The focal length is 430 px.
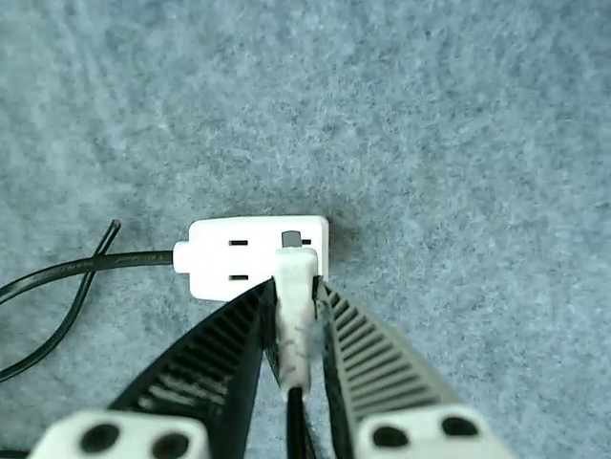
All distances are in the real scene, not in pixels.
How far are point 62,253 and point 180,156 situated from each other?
7.6 cm

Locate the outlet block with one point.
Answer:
(230,259)

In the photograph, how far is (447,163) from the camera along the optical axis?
0.17m

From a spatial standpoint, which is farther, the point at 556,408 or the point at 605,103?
the point at 556,408

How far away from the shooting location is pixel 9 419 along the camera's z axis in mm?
246

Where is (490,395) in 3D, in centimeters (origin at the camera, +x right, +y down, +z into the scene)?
(8.7, 7.8, 20.6)

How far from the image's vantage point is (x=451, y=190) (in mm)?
170

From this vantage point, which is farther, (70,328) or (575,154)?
(70,328)

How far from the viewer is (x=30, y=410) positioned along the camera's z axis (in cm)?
24.2

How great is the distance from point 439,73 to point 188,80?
92 millimetres

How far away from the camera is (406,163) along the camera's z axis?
16.7 cm

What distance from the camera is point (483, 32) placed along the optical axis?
0.15 m

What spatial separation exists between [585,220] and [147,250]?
0.594 ft

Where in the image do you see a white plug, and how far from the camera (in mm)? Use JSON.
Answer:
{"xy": [297, 330], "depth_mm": 128}

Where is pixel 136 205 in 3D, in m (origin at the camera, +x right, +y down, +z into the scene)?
(-0.072, -0.011, 0.182)

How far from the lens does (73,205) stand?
0.19m

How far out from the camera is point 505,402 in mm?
207

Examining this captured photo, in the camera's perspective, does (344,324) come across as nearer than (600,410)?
Yes

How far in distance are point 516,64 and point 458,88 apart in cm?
2.0
